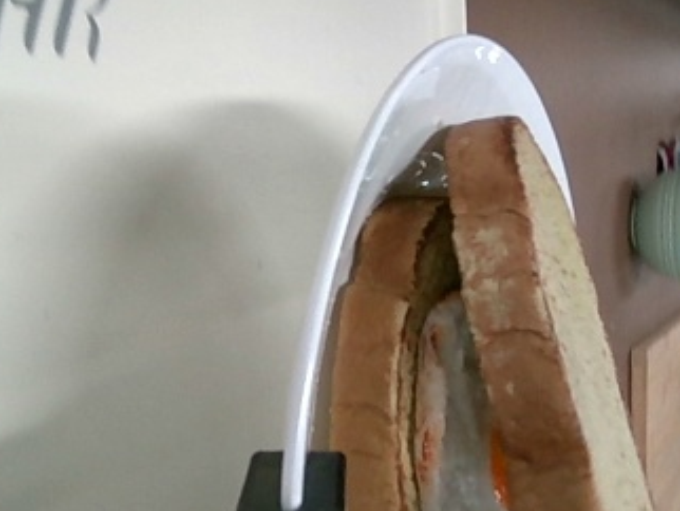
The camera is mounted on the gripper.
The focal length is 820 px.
Q1. please estimate depth for the point at x=39, y=174
A. 2 inches B. 9 inches C. 4 inches D. 6 inches
A1. B.

Q2. Between the point at x=81, y=395 and the point at x=246, y=343, which is further from where the shot was taken?
A. the point at x=81, y=395 B. the point at x=246, y=343
A2. B.

Q3. From where the camera sits, does the point at x=539, y=70 lie nearer than the point at x=182, y=286?
A. Yes B. No
A3. B.

Q4. Which one's nearer, the point at x=664, y=22 or the point at x=43, y=182?
A. the point at x=43, y=182 B. the point at x=664, y=22
A4. A.

Q5. Let me check the distance from the point at x=43, y=182 to the point at x=246, y=343.
A. 4 inches B. 34 inches C. 17 inches D. 8 inches
A5. A.

Q6. Report the point-to-point distance between the point at x=664, y=22 and the point at x=39, y=174.
A. 35 inches B. 64 inches
A6. A.

